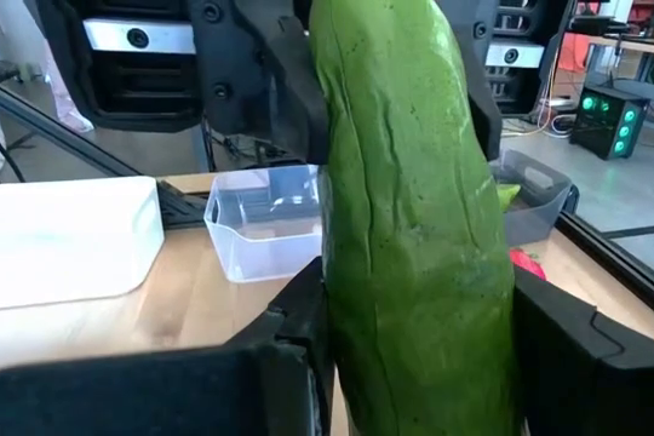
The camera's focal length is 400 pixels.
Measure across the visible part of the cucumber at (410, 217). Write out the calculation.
Physical size ≈ 3.9 cm
Opposite edges: (323, 223), (500, 212)
Apparent size = √((500 − 323)² + (223 − 212)²) = 177 px
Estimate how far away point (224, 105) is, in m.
0.14
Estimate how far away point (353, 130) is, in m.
0.08
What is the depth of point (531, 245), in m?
0.52
